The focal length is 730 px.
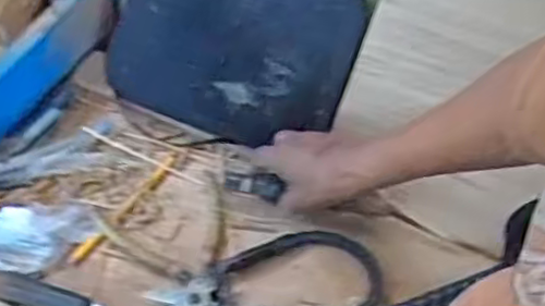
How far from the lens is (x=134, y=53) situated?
0.725 meters

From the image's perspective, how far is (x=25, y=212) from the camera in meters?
0.646

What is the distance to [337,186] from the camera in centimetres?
63.0

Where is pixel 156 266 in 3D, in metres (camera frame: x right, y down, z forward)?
(-0.108, 0.105, 0.663)

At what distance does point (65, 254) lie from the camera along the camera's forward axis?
65.5 centimetres

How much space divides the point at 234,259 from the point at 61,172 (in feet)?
0.649

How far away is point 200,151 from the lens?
77.1cm

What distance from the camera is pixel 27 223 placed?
0.643 metres

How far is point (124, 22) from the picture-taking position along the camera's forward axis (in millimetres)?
714

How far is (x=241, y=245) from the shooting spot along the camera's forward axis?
0.708 metres

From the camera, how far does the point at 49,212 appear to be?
2.164 ft

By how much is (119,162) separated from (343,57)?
0.801 ft

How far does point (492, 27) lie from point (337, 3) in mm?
133

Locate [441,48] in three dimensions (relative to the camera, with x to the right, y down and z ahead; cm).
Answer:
(14.6, -9.2, 68.6)

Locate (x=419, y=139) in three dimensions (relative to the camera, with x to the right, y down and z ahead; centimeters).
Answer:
(10.3, -0.9, 55.6)

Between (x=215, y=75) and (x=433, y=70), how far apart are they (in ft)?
0.659
